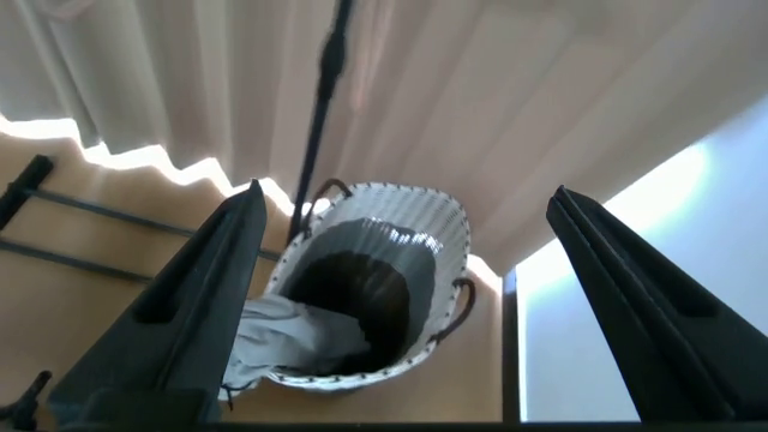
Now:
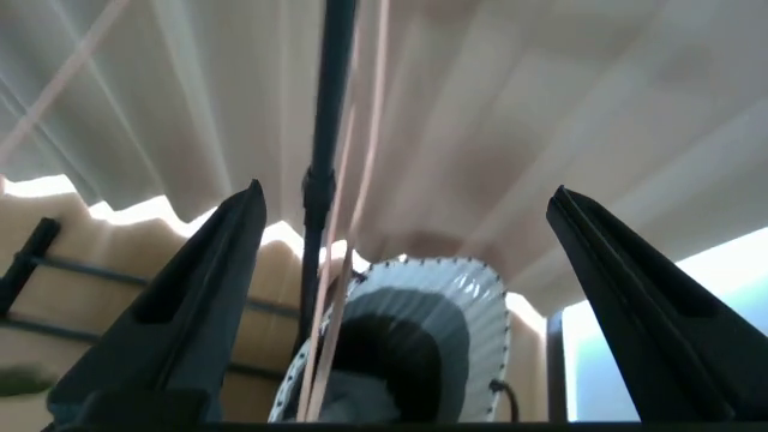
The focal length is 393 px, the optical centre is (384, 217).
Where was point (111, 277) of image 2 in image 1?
[103, 212]
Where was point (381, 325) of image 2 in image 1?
[358, 263]
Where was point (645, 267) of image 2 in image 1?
on the gripper
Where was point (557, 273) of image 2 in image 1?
[516, 224]
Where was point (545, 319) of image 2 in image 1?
[501, 279]
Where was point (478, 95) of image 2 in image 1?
[445, 43]
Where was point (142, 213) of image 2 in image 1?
[137, 158]
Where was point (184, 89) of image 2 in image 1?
[198, 25]
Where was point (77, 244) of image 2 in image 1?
[70, 181]
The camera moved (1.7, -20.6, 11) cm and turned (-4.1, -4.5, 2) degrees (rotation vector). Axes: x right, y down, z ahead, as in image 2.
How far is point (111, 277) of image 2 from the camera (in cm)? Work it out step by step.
Match in image 1: (103, 212)
Lens distortion: small
With the camera's turn undone = (103, 212) rotated by (4.1, 4.5, -2) degrees = (146, 194)
Shift in y = 194 - 277 = -83 px
Pixels from centre = 194 - 217 = -23 px
Depth = (focal length * move down - pixels from centre * move ahead) / shift = (393 * (-20.6) - (-23) * 11) / (-83) = (-8095.8 - (-253)) / (-83) = -7842.8 / (-83) = 94.5 cm
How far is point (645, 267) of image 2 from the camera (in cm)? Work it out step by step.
Match in image 1: it moves with the camera, so can't triangulate
Depth ≈ 13.8 cm
